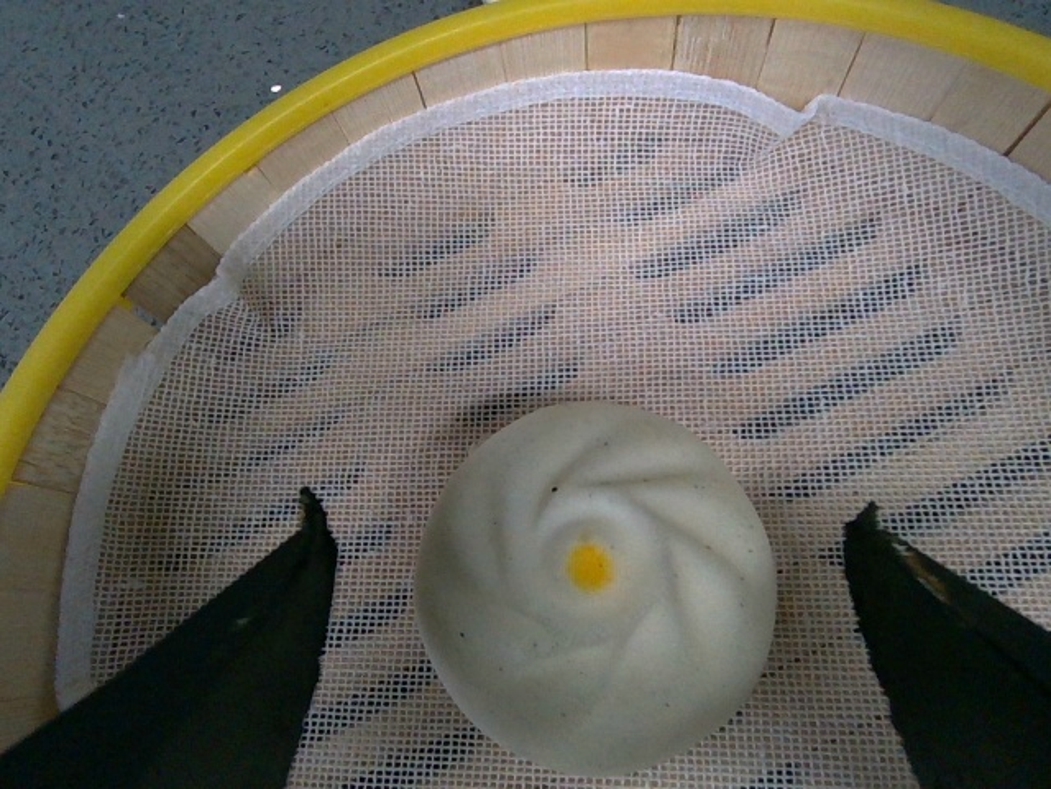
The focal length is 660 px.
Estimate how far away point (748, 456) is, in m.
0.12
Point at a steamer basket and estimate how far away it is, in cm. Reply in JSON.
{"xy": [183, 263], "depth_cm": 12.3}
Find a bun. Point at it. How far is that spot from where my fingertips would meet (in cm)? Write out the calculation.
Where the fingertips would meet: pixel (582, 542), depth ~ 10.2 cm
Bun: pixel (590, 594), depth ~ 8.6 cm
Forward = object depth - fingertip depth = 8.6 - 10.2 = -1.6 cm
Right of the fingertips ~ 0.0 cm
Down from the fingertips ~ 0.3 cm
Distance = sqrt(forward**2 + right**2 + down**2) = sqrt((-1.6)**2 + 0.0**2 + 0.3**2) = 1.6 cm
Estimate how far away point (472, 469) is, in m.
0.10
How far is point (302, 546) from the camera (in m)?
0.09
